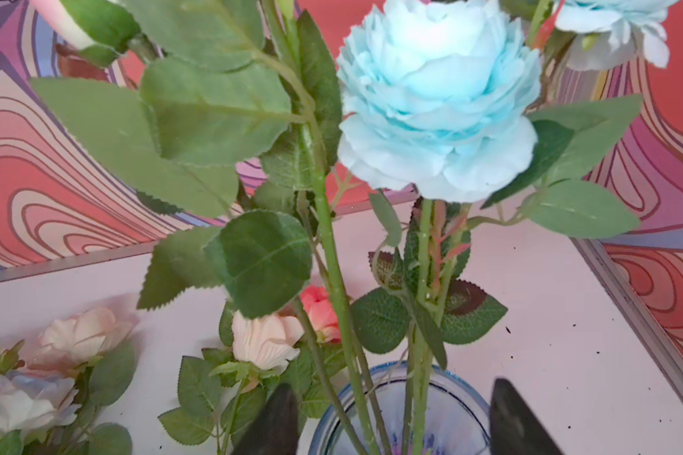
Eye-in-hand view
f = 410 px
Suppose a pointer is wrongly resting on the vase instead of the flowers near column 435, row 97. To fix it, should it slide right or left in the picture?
right
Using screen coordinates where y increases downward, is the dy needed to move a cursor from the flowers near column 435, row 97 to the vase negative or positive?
positive
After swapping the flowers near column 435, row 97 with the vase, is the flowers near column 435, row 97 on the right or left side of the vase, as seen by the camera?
left
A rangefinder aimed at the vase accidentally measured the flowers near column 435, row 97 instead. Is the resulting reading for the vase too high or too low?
too low
